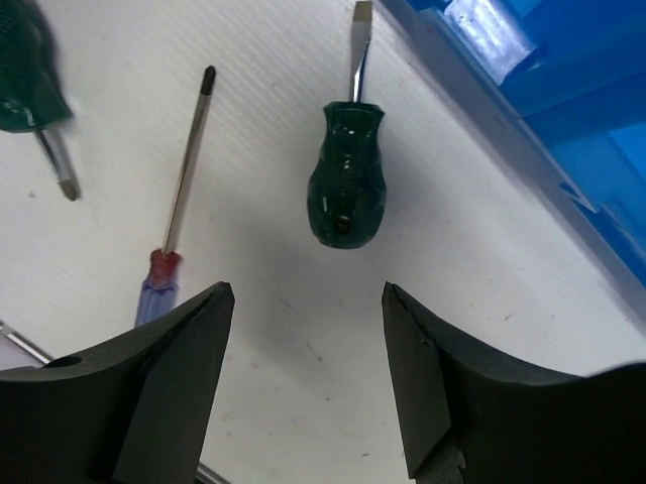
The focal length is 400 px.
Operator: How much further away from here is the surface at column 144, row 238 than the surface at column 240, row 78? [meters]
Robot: 0.042 m
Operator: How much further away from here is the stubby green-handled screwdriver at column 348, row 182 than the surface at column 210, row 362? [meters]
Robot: 0.034 m
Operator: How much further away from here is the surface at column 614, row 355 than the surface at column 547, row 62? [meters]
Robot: 0.110 m
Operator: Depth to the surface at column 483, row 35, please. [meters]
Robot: 0.106 m
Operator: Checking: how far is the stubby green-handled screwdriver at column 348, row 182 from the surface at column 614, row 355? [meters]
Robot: 0.173 m
